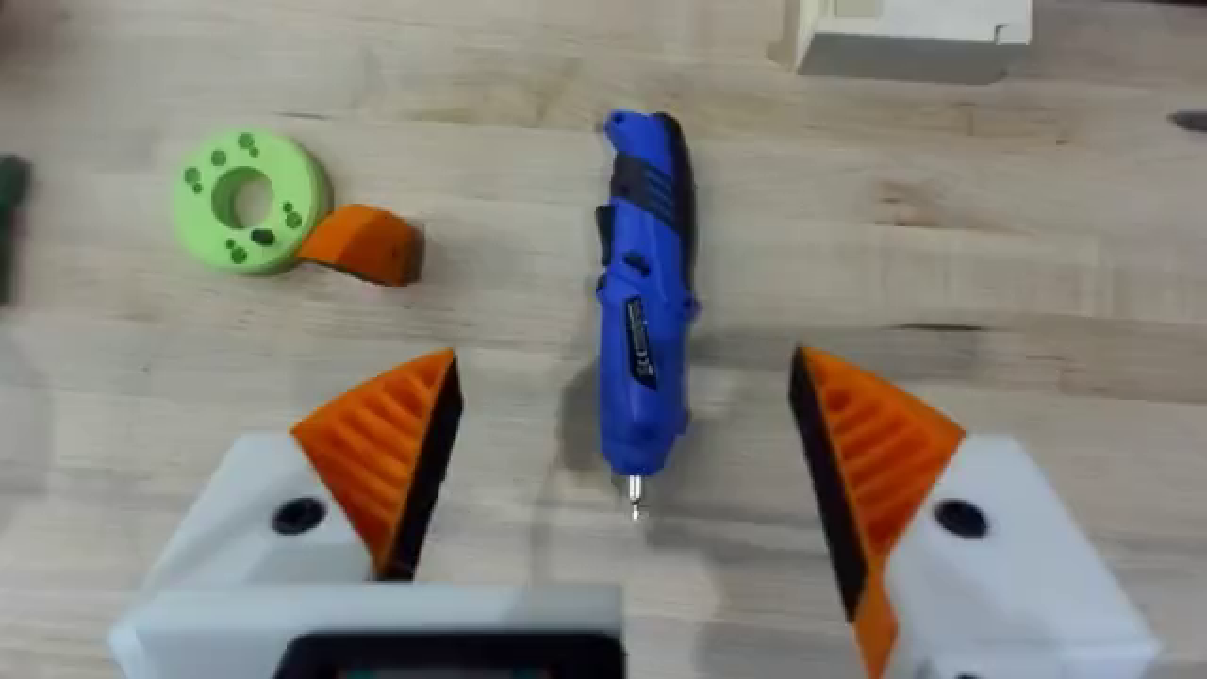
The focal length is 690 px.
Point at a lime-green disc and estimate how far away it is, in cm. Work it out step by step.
Location: (240, 157)
Edges: (204, 262), (290, 141)
Size in pixels = √((290 − 204)² + (262 − 141)²) = 148 px
Physical size ≈ 8.8 cm
Distance from the camera = focal length × physical size / size in pixels = 690 × 8.8 / 148 = 41.0 cm
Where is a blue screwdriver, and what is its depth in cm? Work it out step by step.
Location: (647, 215)
Edges: (643, 113), (650, 475)
Size in pixels = √((650 − 643)² + (475 − 113)²) = 362 px
Physical size ≈ 20.0 cm
Distance from the camera = focal length × physical size / size in pixels = 690 × 20.0 / 362 = 38.1 cm
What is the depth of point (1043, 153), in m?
0.407
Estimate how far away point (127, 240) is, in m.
0.431
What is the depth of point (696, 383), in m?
0.408
